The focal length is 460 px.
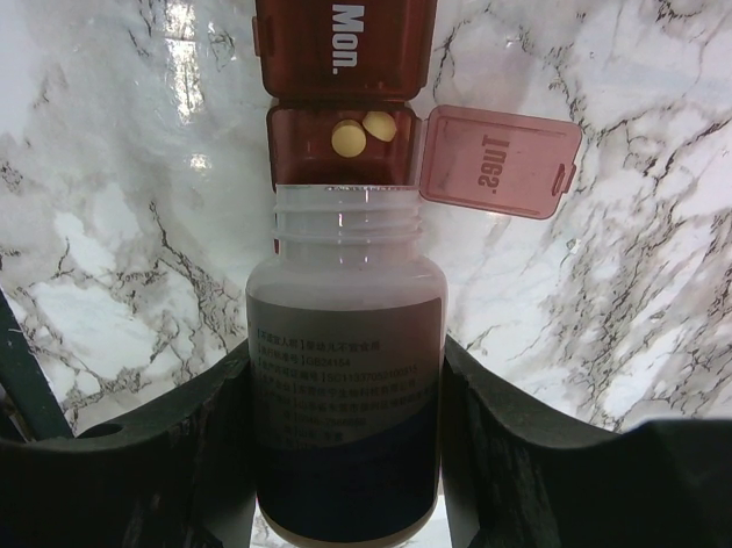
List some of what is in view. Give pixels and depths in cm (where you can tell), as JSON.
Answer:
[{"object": "strip", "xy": [344, 43], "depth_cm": 10.3}, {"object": "clear uncapped pill bottle", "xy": [344, 345]}]

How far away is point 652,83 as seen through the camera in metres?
0.137

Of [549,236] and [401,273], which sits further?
[549,236]

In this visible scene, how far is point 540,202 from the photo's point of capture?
12.4cm

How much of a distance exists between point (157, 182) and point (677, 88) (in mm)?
166

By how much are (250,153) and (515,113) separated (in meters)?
0.083

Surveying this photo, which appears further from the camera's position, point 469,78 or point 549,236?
point 549,236

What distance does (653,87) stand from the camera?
13.8 cm

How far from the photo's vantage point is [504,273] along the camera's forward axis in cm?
18.3

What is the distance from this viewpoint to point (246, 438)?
11.1cm

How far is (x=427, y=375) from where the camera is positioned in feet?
0.346

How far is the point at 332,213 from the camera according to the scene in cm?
9.8

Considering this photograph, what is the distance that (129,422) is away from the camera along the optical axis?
0.077 m

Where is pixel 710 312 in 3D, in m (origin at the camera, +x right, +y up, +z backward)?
(0.161, -0.018, -0.209)

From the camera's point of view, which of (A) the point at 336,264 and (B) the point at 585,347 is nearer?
(A) the point at 336,264

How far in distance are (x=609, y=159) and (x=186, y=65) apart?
0.136 m

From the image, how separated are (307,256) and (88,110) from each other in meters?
0.085

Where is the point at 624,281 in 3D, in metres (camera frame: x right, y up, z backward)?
(0.110, -0.003, -0.191)
